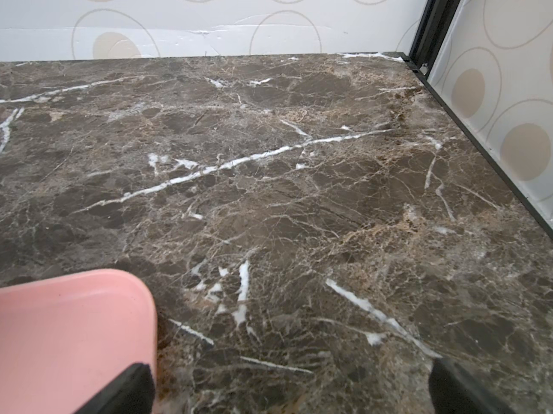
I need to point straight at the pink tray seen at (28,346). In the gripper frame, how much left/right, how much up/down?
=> 5.4 in to the left and 1.6 in down.
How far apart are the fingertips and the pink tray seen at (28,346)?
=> 5.9 in.
